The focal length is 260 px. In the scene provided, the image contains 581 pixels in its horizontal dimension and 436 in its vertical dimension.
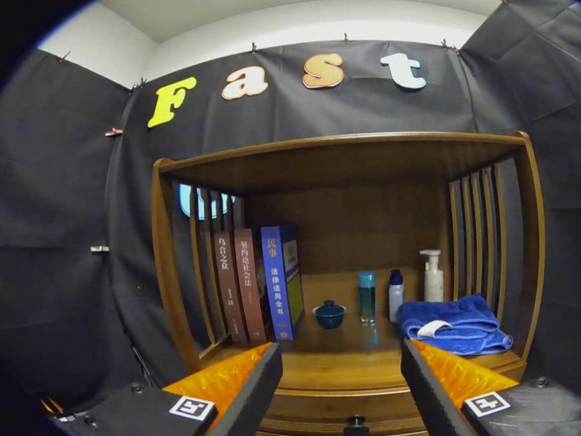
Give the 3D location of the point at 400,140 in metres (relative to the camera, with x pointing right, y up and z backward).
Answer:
(0.145, 0.125, -0.320)

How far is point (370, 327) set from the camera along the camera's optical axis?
0.527 m

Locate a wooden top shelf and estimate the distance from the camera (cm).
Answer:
(342,149), 36.5 cm

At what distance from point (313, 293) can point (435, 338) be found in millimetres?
395

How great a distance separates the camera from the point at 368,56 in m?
1.050

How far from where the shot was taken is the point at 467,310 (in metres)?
0.364

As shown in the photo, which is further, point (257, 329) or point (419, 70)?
point (419, 70)

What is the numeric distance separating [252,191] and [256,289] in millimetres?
284

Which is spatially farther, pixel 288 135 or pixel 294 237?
pixel 288 135

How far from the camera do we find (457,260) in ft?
1.796

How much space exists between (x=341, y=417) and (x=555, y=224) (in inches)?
36.83

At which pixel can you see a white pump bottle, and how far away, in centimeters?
(433, 276), 51.4 centimeters

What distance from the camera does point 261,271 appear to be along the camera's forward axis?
550 millimetres

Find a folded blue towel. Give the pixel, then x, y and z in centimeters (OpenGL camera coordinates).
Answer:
(455, 325), at (26.2, -20.0, -32.8)

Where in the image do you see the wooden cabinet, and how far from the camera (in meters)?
(167, 258), 0.391 meters

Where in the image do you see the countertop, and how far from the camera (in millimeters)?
[342, 366], 371 millimeters

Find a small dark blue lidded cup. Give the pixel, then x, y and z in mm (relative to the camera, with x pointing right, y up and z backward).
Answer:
(329,313), at (81, -245, -541)

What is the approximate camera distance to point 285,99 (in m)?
1.115

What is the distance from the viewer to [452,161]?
0.411 meters

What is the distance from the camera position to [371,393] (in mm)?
274

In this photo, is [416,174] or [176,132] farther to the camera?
[176,132]

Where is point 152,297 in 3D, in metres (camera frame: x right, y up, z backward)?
(-0.739, -0.440, -1.159)

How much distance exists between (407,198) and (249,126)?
2.730 ft
